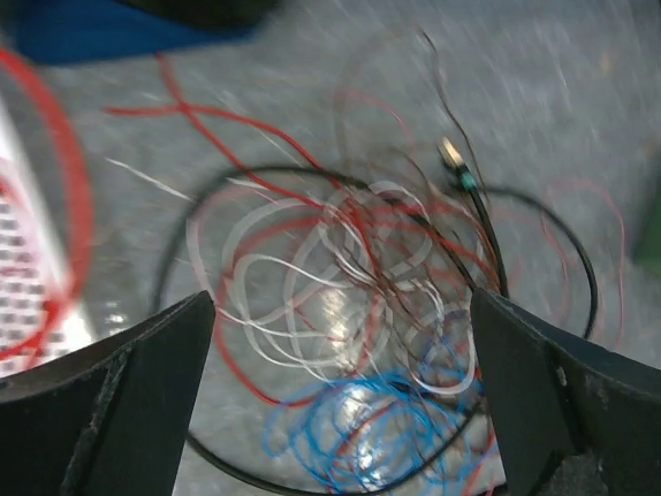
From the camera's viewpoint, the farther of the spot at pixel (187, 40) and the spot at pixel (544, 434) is the spot at pixel (187, 40).
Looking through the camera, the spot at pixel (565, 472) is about 8.4 centimeters away.
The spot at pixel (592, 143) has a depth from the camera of 44.8 centimeters.
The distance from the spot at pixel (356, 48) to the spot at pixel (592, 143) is 26.1 centimeters.
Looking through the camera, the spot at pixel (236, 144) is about 35.7 centimeters away.
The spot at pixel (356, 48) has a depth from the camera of 38.9 centimeters.
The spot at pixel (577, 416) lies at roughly 7.9 centimeters from the camera.
